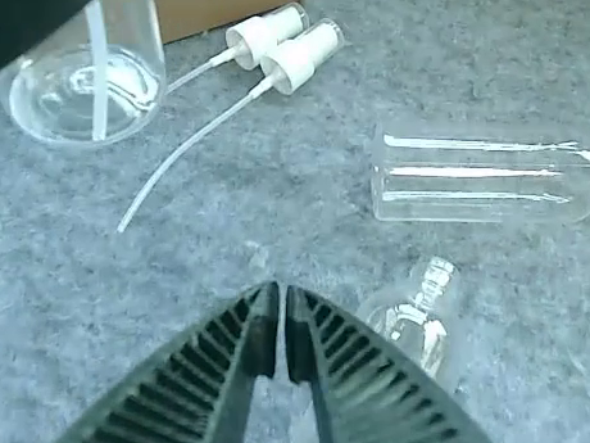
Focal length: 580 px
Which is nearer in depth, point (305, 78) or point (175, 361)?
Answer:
Point (175, 361)
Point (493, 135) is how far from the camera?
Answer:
272 millimeters
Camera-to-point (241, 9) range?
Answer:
307 millimeters
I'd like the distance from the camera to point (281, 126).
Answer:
279 millimeters
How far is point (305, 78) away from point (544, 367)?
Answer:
166 millimeters
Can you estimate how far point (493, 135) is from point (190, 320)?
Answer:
163 millimeters
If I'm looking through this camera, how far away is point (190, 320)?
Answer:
233 millimeters
